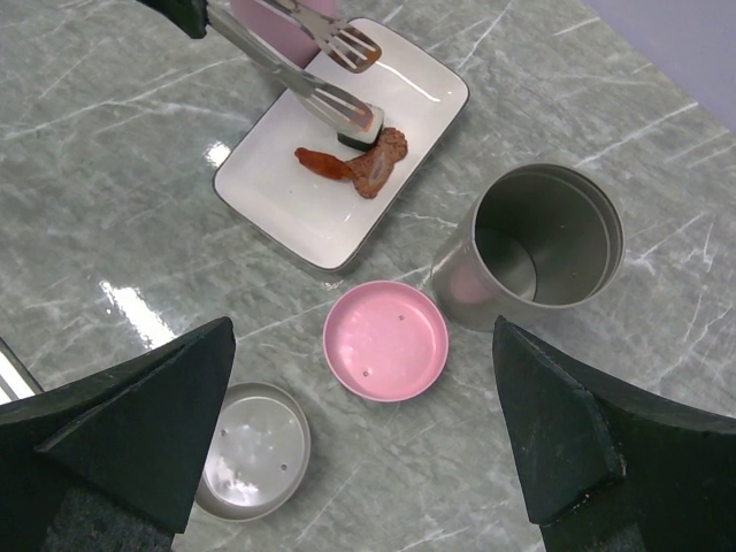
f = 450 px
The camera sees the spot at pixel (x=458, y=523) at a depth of 40.3 centimetres.
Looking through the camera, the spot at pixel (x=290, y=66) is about 34.5 centimetres away.
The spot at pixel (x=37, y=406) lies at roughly 7.7 centimetres from the camera.
